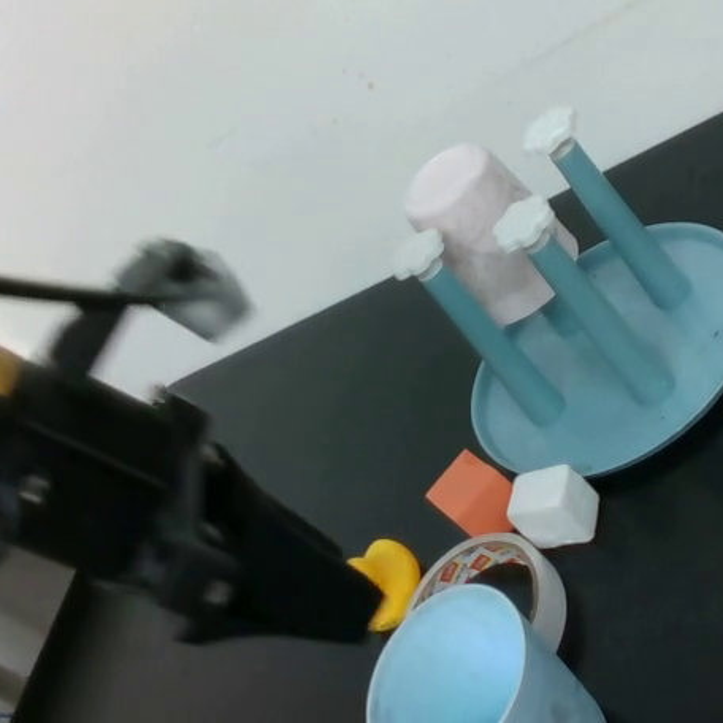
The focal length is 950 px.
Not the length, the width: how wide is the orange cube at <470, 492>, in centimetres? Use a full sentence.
To fit around the orange cube at <470, 492>, the fingers should spread 4.1 centimetres.
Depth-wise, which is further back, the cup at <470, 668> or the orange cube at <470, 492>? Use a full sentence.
Comparing the orange cube at <470, 492> and the cup at <470, 668>, the more distant object is the orange cube.
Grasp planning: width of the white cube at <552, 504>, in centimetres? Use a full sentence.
The span of the white cube at <552, 504> from edge to edge is 3.8 centimetres.
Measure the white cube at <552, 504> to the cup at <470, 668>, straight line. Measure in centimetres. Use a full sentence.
Between the white cube at <552, 504> and the cup at <470, 668>, the distance is 7.9 centimetres.
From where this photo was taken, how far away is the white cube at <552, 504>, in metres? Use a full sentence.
The camera sees the white cube at <552, 504> at a depth of 0.387 metres.
